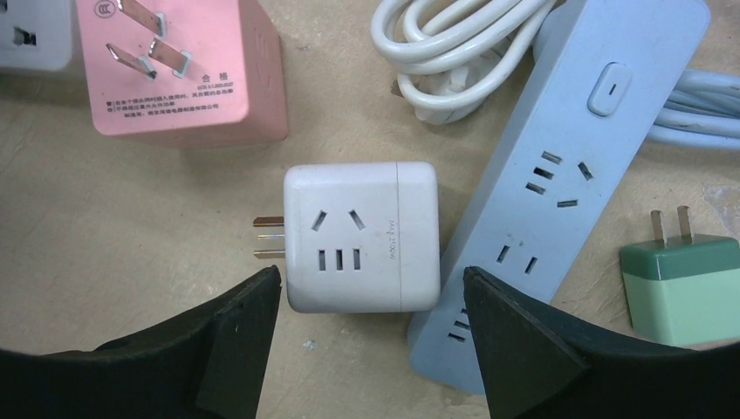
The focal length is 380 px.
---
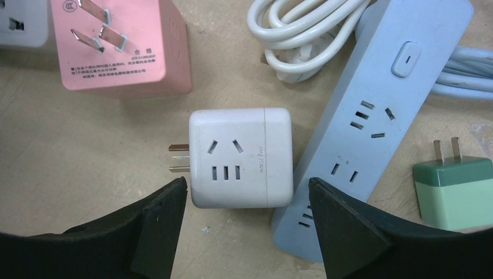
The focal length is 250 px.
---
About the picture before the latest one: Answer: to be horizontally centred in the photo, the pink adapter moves right.
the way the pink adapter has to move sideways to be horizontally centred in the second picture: right.
